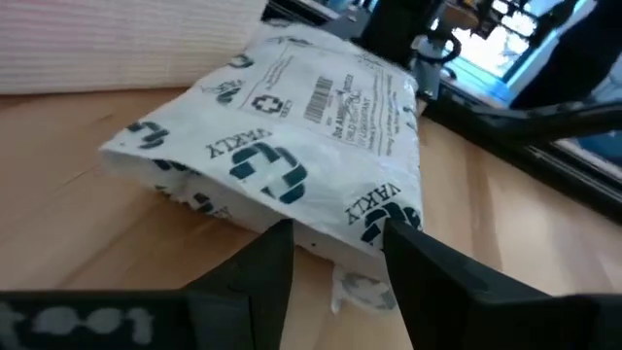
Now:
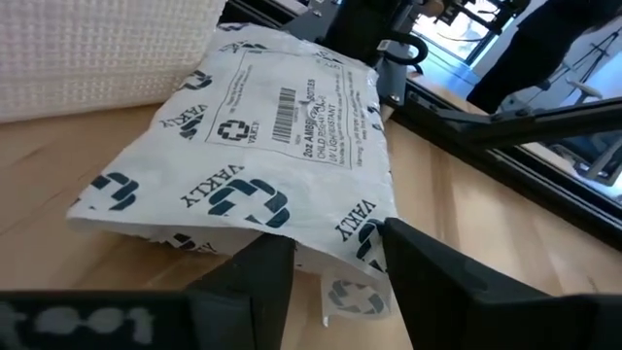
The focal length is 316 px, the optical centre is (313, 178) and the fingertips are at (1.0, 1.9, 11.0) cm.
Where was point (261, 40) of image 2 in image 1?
[306, 37]
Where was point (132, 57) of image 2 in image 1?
[188, 37]
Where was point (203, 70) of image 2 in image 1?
[248, 54]
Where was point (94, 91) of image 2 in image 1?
[156, 67]
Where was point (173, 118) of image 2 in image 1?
[212, 87]
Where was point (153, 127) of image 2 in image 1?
[192, 91]
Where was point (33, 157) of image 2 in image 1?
[104, 121]
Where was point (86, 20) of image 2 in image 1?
[153, 1]
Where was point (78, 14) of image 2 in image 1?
out of view
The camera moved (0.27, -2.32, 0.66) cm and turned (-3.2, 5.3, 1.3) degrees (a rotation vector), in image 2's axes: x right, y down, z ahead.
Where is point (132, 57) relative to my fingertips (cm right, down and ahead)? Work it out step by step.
Same point in image 1: (188, 37)
Lens distortion: small
Without the rotation = (188, 37) rotated by (3.2, -5.3, -1.3) degrees = (145, 12)
Disparity in y = 12 − 57 = -45 px
Pixels from centre = 12 − 178 = -166 px
Depth = (focal length × move down − pixels from centre × move ahead) ÷ disparity = (316 × (-2.32) − (-166) × 0.66) ÷ (-45) = (-733.12 − (-109.56)) ÷ (-45) = -623.56 ÷ (-45) = 13.9 cm
Right of the camera = (x − centre x) × depth ÷ focal length = (132 − 313) × 13.9 ÷ 316 = -8.0 cm
Down from the camera = (y − centre y) × depth ÷ focal length = (57 − 178) × 13.9 ÷ 316 = -5.3 cm
Offset = (right, down, depth) − fingertips = (-8.0, -5.3, 13.9) − (1.0, 1.9, 11.0) = (-9.0, -7.2, 2.9) cm
Between the fingers? no
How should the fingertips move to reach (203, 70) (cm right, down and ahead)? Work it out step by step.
Same point in image 1: (248, 54)
Lens distortion: small
Without the rotation = (248, 54) rotated by (3.2, -5.3, -1.3) degrees = (212, 32)
Disparity in y = 32 − 70 = -38 px
Pixels from centre = 32 − 178 = -146 px
Depth = (focal length × move down − pixels from centre × move ahead) ÷ disparity = (316 × (-2.32) − (-146) × 0.66) ÷ (-38) = (-733.12 − (-96.36)) ÷ (-38) = -636.76 ÷ (-38) = 16.8 cm
Right of the camera = (x − centre x) × depth ÷ focal length = (203 − 313) × 16.8 ÷ 316 = -5.8 cm
Down from the camera = (y − centre y) × depth ÷ focal length = (70 − 178) × 16.8 ÷ 316 = -5.7 cm
Offset = (right, down, depth) − fingertips = (-5.8, -5.7, 16.8) − (1.0, 1.9, 11.0) = (-6.8, -7.6, 5.8) cm
Between the fingers? no
